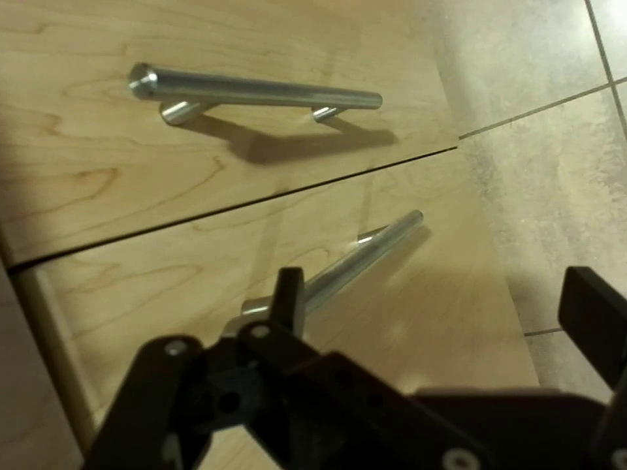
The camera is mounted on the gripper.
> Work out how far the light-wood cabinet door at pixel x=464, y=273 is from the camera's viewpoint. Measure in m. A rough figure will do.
0.50 m
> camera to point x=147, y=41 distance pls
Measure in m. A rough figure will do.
0.20 m
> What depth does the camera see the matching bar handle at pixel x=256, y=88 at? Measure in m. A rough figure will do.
0.20 m
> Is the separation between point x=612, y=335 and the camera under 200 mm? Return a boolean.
true
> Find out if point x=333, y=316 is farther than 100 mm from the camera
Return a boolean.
true
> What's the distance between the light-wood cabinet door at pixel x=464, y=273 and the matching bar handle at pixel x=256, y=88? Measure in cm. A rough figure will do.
37 cm
